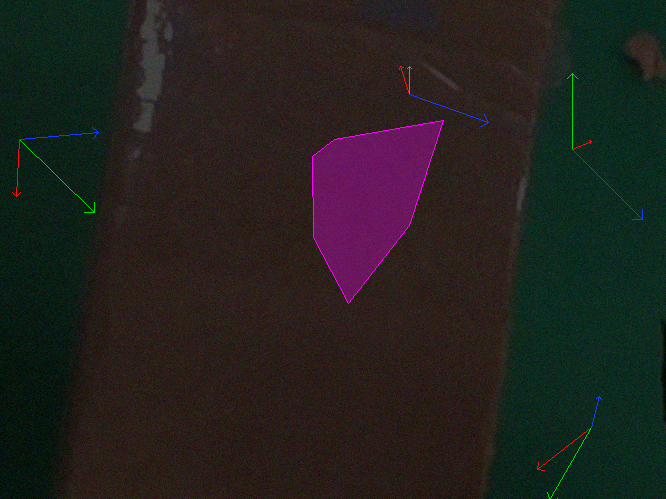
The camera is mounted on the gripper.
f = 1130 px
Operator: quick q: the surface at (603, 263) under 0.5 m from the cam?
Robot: Yes
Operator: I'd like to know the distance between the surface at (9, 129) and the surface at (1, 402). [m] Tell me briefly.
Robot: Just about 0.089 m.
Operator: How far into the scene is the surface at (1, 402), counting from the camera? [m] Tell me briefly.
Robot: Somewhere near 0.359 m.
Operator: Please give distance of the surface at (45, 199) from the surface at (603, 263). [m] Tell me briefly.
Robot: Around 0.181 m.
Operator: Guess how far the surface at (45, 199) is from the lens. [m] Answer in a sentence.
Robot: I'd say 0.361 m.
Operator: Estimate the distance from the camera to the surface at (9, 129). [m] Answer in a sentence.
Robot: It's 0.361 m away.
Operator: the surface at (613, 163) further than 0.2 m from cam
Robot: Yes
